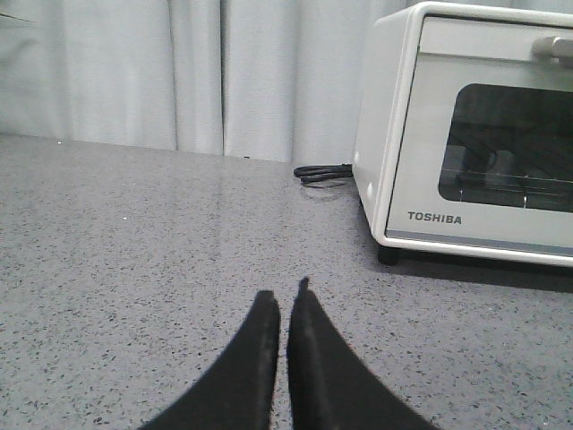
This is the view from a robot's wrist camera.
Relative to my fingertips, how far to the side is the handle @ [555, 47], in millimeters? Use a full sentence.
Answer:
The left/right gap between the gripper fingers and the handle @ [555, 47] measures 175 mm right.
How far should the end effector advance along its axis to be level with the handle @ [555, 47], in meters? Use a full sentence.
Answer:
Along the gripper's pointing direction, the handle @ [555, 47] lies ahead of the fingertips by 0.200 m.
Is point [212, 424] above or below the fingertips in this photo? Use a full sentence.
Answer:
Point [212, 424] appears below the fingertips in the photo.
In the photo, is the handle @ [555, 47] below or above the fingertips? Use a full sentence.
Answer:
The handle @ [555, 47] appears above the fingertips in the photo.
